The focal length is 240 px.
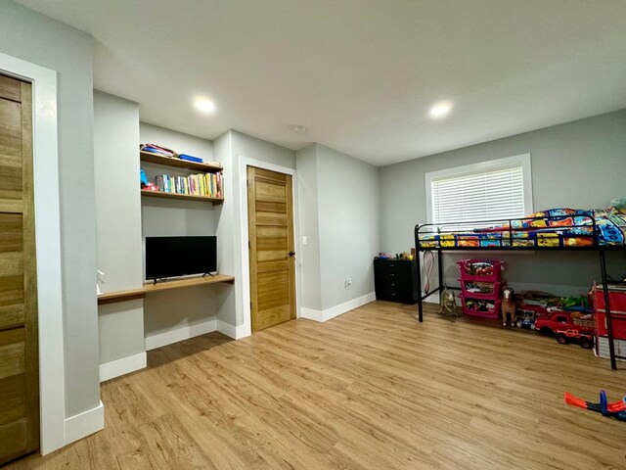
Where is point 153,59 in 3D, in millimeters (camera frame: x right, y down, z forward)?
(-1192, -1309, 1820)

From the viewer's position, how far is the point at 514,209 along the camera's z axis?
3.52 m

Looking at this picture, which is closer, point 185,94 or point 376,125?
point 185,94

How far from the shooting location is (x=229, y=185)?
3.05 meters

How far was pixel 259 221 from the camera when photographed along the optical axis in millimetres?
3309

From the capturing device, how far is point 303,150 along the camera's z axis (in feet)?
12.2

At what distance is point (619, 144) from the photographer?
281 cm

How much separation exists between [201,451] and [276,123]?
297 cm

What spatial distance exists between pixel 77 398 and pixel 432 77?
11.4 ft

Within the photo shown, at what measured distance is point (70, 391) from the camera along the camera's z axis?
1.48 m

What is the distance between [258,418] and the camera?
1.63 meters

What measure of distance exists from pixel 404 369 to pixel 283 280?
1.96m

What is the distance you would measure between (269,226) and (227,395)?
6.75 ft

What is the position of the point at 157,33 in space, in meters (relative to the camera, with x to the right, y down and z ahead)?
(-1.01, -1.31, 1.59)

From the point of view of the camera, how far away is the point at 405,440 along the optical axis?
1.40 metres

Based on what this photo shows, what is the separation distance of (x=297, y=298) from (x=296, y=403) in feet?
6.63

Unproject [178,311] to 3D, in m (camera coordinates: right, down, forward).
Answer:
(-1.63, 0.93, 2.96)

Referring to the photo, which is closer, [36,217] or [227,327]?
[36,217]

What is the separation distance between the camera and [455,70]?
79.9 inches

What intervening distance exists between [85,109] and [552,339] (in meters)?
4.65

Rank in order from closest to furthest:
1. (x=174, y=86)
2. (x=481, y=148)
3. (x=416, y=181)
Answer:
(x=174, y=86) < (x=481, y=148) < (x=416, y=181)

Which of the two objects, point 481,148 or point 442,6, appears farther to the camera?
point 481,148

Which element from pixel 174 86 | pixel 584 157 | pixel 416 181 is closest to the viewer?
pixel 174 86
